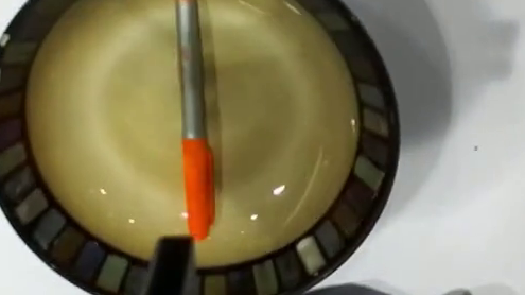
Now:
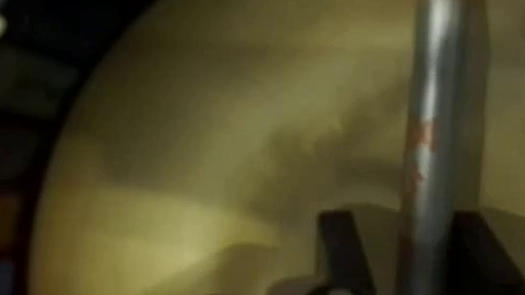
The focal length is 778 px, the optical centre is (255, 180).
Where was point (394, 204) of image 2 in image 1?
[179, 77]
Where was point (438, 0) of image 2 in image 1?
[182, 0]
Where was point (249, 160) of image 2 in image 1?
[114, 63]
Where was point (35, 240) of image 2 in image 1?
[27, 107]
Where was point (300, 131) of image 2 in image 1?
[134, 49]
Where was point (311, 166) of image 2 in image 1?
[141, 63]
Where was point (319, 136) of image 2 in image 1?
[143, 50]
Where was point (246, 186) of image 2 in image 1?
[114, 74]
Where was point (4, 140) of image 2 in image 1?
[12, 73]
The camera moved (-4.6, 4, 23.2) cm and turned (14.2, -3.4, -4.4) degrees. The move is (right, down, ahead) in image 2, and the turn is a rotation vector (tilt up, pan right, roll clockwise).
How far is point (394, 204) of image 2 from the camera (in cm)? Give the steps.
Same point in image 1: (179, 77)
Lens distortion: small
Without the rotation = (179, 77) rotated by (-14.2, 3.4, 4.4) degrees = (226, 267)
Disparity in x = 226 - 394 = -168 px
Pixels from centre = 226 - 255 = -29 px
Depth = (focal length * move right - pixels from centre * move ahead) / disparity = (778 * (-4.6) - (-29) * 23.2) / (-168) = (-3578.8 - (-672.8)) / (-168) = -2906 / (-168) = 17.3 cm
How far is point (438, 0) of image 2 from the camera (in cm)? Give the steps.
Same point in image 1: (182, 0)
Lens distortion: small
Without the rotation = (182, 0) rotated by (-14.2, 3.4, 4.4) degrees = (236, 193)
Disparity in x = 236 - 438 = -202 px
Pixels from centre = 236 - 255 = -19 px
Depth = (focal length * move right - pixels from centre * move ahead) / disparity = (778 * (-4.6) - (-19) * 23.2) / (-202) = (-3578.8 - (-440.8)) / (-202) = -3138 / (-202) = 15.5 cm
